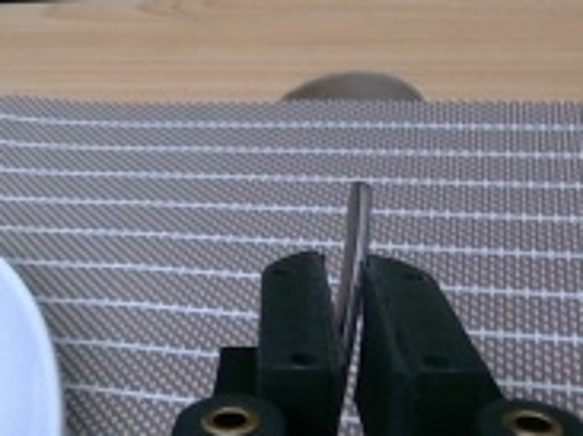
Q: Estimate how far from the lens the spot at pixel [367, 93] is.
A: Roughly 23.2 centimetres
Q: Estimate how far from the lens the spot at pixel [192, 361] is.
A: Roughly 16.1 centimetres
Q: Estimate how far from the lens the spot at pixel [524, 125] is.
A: Roughly 20.8 centimetres
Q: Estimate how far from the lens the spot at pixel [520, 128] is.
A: Roughly 20.7 centimetres
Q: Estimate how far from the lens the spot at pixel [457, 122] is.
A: Roughly 21.3 centimetres
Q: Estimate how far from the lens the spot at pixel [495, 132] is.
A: Roughly 20.7 centimetres
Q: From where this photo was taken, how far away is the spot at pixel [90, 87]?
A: Roughly 26.0 centimetres
